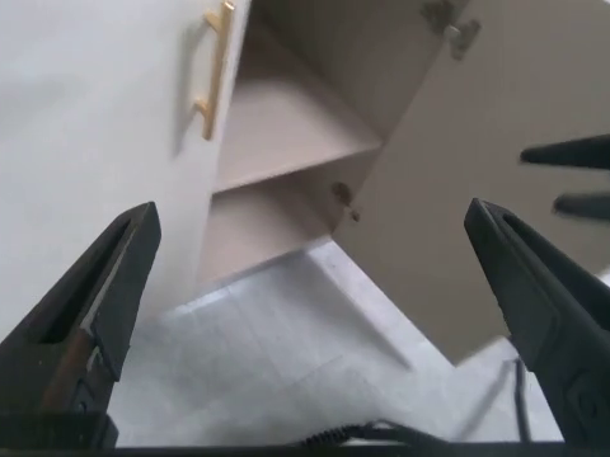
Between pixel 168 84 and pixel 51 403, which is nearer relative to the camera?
pixel 51 403

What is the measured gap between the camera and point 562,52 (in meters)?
0.556

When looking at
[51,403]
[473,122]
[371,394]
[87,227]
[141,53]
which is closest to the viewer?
[51,403]

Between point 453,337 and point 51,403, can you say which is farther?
point 453,337

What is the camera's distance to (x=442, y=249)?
807mm

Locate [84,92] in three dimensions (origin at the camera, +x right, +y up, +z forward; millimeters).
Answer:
(-188, 116, 344)

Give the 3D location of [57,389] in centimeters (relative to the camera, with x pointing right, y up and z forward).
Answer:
(-4.1, -2.7, 6.6)

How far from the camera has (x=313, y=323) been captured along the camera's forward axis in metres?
0.973

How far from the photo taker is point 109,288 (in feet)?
0.288

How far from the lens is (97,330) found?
0.081 meters

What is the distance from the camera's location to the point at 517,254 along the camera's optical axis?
103mm

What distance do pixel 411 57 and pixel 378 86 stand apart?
88 millimetres

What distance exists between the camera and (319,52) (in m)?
0.869

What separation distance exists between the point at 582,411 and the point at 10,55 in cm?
37.2

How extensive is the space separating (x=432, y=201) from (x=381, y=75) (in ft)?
0.820

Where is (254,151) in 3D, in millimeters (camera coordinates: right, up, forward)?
(-83, 127, 685)

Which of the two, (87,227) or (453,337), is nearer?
(87,227)

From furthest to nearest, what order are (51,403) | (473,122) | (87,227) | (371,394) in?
(371,394), (473,122), (87,227), (51,403)

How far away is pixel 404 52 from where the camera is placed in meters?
0.719

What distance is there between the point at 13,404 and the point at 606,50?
2.197 ft

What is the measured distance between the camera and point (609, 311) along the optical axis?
0.085m

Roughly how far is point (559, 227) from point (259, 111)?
52.6cm

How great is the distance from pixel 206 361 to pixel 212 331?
62 millimetres
